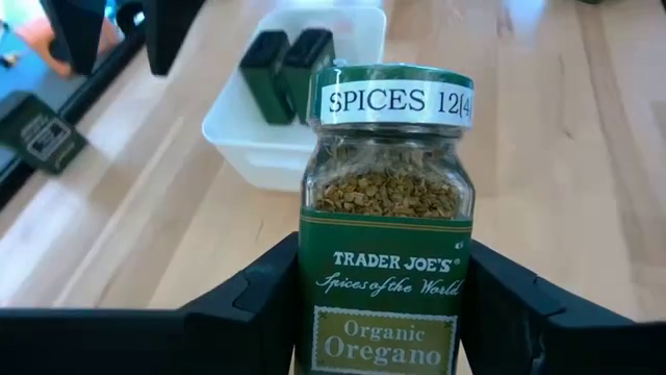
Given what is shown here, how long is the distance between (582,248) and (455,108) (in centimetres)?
26.5

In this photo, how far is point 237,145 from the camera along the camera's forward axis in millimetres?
272

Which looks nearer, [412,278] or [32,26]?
[412,278]

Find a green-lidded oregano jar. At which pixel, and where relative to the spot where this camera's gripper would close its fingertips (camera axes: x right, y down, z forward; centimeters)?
(387, 198), offset (0.1, -1.7, -3.4)

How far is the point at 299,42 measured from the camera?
0.334 metres

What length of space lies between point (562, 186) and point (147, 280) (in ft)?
1.266

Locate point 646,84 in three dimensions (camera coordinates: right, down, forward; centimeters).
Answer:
(32.6, -11.1, 35.1)

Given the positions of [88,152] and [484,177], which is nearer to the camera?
[484,177]

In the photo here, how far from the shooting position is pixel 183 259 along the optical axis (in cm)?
31.3

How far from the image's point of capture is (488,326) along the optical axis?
7.0cm

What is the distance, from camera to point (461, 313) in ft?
0.259

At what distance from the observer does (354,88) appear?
2.96 inches

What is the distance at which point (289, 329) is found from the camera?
0.270 ft

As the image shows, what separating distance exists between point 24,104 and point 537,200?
52.3cm

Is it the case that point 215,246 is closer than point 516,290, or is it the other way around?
point 516,290

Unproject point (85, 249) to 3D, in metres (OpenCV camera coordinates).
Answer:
(-0.252, 0.059, 0.336)

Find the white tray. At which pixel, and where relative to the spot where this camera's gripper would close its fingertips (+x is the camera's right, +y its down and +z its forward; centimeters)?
[245, 147], offset (-8.4, -5.4, 16.4)

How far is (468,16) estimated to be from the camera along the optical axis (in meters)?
0.459

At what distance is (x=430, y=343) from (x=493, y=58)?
417 mm
